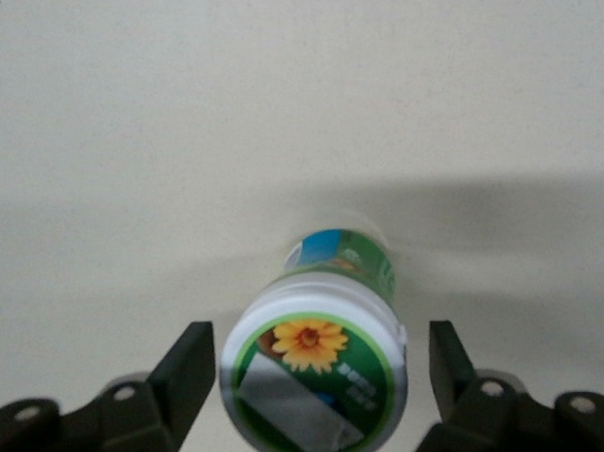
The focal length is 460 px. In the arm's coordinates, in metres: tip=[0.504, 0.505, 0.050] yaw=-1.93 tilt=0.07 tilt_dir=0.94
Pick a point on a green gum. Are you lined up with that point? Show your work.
Green gum: at (318, 363)
Where the gripper would land: (323, 331)
Gap right in the picture ≈ 0.002 m
Gap up in the picture ≈ 0.005 m (measured in the arm's xy plane; from this camera angle, the point appears below the landing spot)
Picture right, in the arm's axes = (cos(yaw), sin(yaw)) = (cos(-1.93), sin(-1.93)) = (-0.352, -0.936)
Picture up, in the arm's axes = (-sin(yaw), cos(yaw)) = (0.936, -0.352)
Move = gap right × picture right + gap up × picture up = 0.002 × (-0.352, -0.936) + 0.005 × (0.936, -0.352) = (0.004, -0.004) m
New position = tip + move = (0.504, 0.505) + (0.004, -0.004) = (0.508, 0.501) m
Length of the move = √(0.004² + (-0.004)²) = 0.006 m
Lined up (within 0.02 m)? 0.006 < 0.02, so yes
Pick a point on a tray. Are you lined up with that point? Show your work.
Tray: at (146, 106)
Where the gripper would land: (323, 331)
Gap right in the picture ≈ -0.087 m
Gap up in the picture ≈ 0.080 m
Picture right, in the arm's axes = (cos(yaw), sin(yaw)) = (cos(-1.93), sin(-1.93)) = (-0.352, -0.936)
Picture up, in the arm's axes = (-sin(yaw), cos(yaw)) = (0.936, -0.352)
Move = gap right × picture right + gap up × picture up = -0.087 × (-0.352, -0.936) + 0.080 × (0.936, -0.352) = (0.106, 0.053) m
New position = tip + move = (0.504, 0.505) + (0.106, 0.053) = (0.610, 0.558) m
Length of the move = √(0.106² + 0.053²) = 0.119 m
Lined up (within 0.02 m)? 0.119 ≥ 0.02, so no
